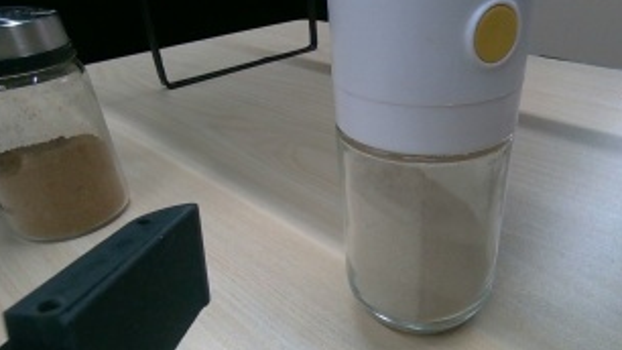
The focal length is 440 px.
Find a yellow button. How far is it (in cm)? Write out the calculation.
Pixel: (496, 33)
Endpoints: (496, 5), (496, 60)
Size in pixels = 60 - 5 = 55 px
True size ≈ 1.5 cm
Depth = focal length · true size / size in pixels = 440 · 1.5 / 55 = 12.0 cm
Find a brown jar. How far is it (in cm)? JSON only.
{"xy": [37, 127], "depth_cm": 22.2}
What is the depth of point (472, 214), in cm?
16.1
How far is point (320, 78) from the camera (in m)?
0.490
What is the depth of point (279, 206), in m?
0.274
